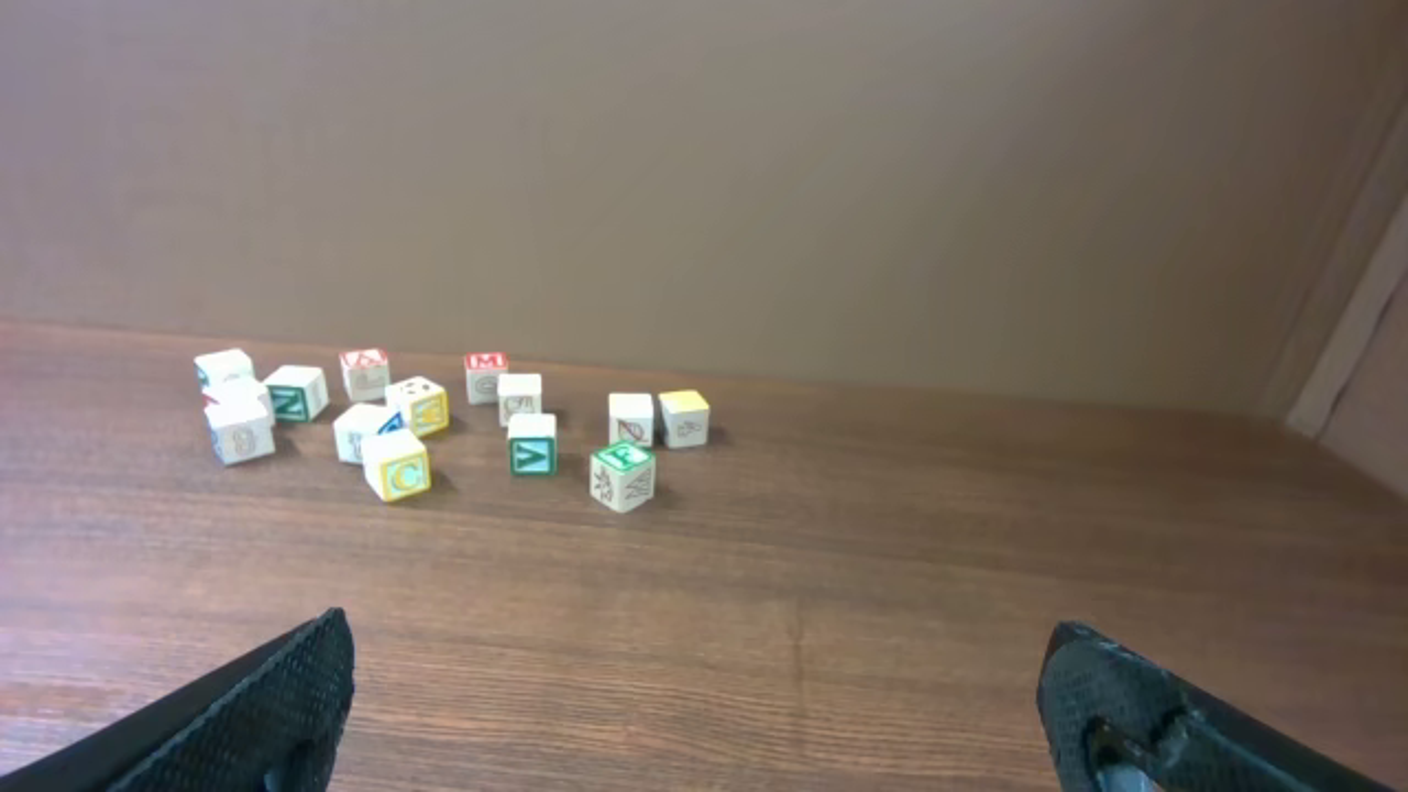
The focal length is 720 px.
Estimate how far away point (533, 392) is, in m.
0.515
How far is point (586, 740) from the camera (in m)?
0.294
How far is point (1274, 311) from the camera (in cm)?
61.2
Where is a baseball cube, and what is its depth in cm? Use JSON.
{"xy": [487, 364], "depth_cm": 55.3}
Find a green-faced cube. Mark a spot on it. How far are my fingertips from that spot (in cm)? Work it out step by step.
Where the fingertips would meet: at (695, 657), depth: about 9.5 cm
Green-faced cube: at (531, 425), depth: about 47.0 cm
Forward = object depth - fingertip depth = 47.0 - 9.5 = 37.5 cm
Right of the fingertips: about -10.8 cm
Down from the fingertips: about -1.5 cm
Distance = sqrt(forward^2 + right^2 + down^2) = sqrt(37.5^2 + (-10.8)^2 + (-1.5)^2) = 39.1 cm
